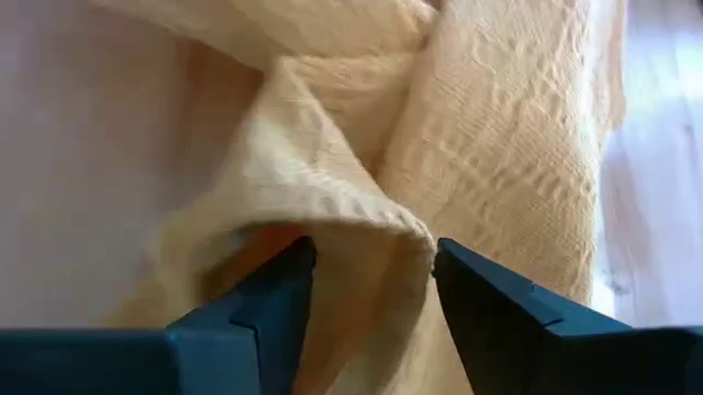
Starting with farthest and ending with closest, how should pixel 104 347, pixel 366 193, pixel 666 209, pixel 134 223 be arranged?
pixel 666 209 → pixel 134 223 → pixel 366 193 → pixel 104 347

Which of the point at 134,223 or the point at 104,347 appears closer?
the point at 104,347

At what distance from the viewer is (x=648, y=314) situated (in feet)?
0.604

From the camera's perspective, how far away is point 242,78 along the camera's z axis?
0.150m

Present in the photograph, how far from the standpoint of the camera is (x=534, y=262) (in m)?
0.120

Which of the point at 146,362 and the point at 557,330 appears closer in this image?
the point at 146,362

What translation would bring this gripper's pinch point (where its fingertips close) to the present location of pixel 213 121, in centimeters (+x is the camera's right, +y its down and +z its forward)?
(-6.6, -4.9, 3.3)

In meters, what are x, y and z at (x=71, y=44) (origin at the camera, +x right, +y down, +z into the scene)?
(-0.106, -0.058, 0.133)

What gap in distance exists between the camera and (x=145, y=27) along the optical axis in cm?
14.4

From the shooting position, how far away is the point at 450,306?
9.3 centimetres

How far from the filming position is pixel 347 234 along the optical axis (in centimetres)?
9.6

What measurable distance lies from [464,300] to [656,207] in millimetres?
197

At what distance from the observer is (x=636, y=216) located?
0.658 ft

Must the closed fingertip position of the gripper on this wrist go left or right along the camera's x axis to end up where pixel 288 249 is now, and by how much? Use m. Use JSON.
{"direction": "left", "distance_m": 0.027}

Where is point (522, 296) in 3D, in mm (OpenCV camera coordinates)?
(33, 19, 69)

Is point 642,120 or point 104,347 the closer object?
point 104,347

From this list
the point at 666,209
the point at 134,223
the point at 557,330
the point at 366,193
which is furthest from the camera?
the point at 666,209

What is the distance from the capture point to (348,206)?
0.085 m

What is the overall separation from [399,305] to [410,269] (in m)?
0.013

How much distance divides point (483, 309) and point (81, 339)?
69 mm

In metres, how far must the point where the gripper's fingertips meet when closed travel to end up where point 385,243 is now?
0.013

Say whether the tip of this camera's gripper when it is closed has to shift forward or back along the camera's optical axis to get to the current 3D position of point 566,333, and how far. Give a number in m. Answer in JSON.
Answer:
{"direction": "back", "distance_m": 0.053}

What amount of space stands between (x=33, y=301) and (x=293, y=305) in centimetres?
9.1

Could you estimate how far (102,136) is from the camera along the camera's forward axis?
0.419 ft

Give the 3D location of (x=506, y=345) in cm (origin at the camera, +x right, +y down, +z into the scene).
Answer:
(2.9, 2.8, 6.8)

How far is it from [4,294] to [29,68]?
0.258 feet
